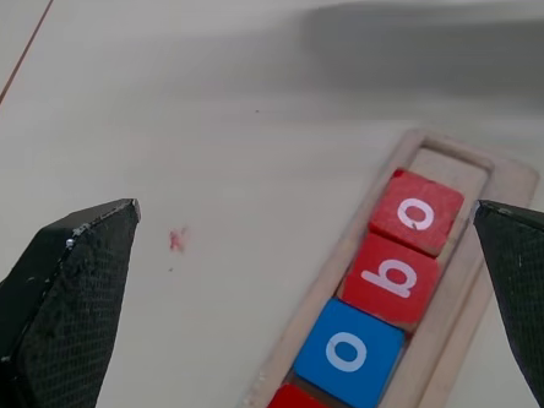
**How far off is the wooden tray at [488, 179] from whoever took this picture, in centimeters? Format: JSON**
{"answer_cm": 21.2}

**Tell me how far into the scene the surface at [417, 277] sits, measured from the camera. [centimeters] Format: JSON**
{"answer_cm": 18.6}

